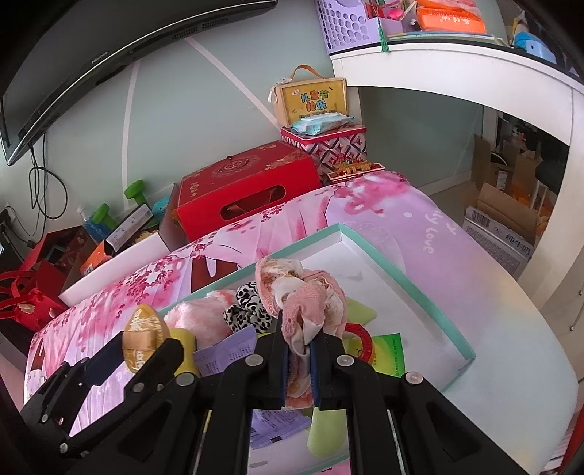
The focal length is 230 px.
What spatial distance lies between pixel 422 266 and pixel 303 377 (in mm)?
214

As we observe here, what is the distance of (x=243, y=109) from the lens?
555 millimetres

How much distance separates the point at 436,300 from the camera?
0.678 feet

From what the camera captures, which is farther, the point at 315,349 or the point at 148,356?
the point at 148,356

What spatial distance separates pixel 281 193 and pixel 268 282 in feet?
1.28

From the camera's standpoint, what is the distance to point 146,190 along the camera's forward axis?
58.0 centimetres

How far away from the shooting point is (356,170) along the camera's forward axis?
0.54 m

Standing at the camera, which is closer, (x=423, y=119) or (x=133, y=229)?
(x=133, y=229)

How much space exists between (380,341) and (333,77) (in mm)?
732

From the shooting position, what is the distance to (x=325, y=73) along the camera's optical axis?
51.5cm

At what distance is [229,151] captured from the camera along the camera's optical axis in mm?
624

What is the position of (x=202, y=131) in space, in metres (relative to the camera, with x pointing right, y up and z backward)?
(-0.279, 0.379, -0.552)

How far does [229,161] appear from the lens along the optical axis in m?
0.58

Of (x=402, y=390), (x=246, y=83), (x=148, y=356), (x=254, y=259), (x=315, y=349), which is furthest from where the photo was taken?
(x=246, y=83)

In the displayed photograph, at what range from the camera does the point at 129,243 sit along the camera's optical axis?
0.42 m

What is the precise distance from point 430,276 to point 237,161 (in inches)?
21.15

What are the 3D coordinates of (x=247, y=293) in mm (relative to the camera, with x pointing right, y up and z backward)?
(-46, -34, -209)

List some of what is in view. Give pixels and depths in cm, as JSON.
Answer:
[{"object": "teal-rimmed tray", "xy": [396, 285], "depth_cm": 22.1}, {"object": "pink scrunchie", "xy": [303, 292], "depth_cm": 10.9}, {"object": "red box", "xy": [248, 190], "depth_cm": 46.4}]
